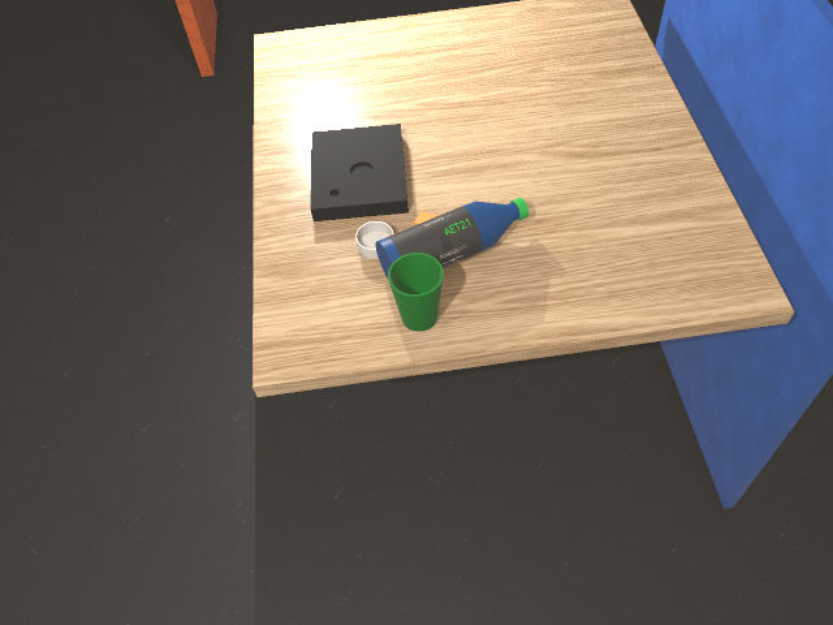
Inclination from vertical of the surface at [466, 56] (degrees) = 90
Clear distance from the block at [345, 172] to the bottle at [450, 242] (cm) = 7
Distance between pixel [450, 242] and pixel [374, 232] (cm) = 14
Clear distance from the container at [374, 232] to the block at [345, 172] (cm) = 3
